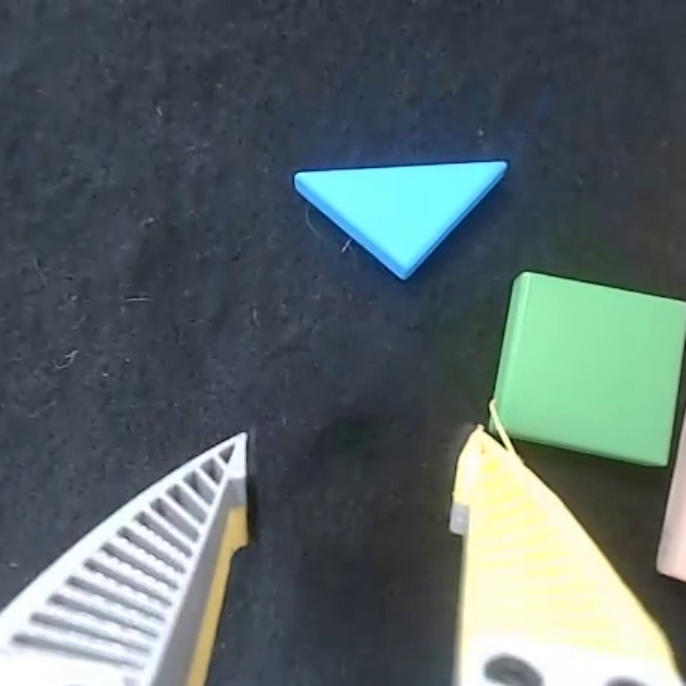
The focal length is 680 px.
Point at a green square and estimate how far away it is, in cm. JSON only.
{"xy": [592, 367], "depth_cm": 14.2}
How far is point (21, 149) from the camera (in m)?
0.17
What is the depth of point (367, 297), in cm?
15.8
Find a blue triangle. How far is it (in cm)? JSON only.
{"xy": [404, 210], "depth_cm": 15.3}
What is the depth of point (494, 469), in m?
0.13
